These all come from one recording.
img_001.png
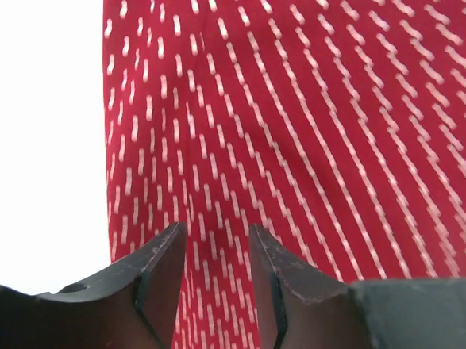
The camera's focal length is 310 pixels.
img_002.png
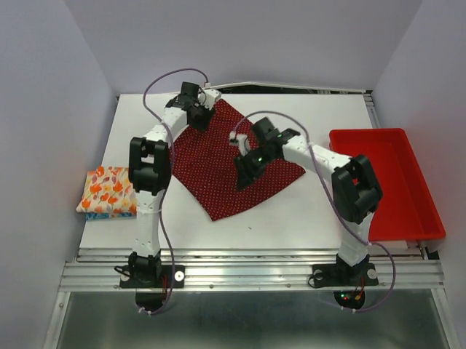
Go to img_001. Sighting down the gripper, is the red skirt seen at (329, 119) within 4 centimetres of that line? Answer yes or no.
No.
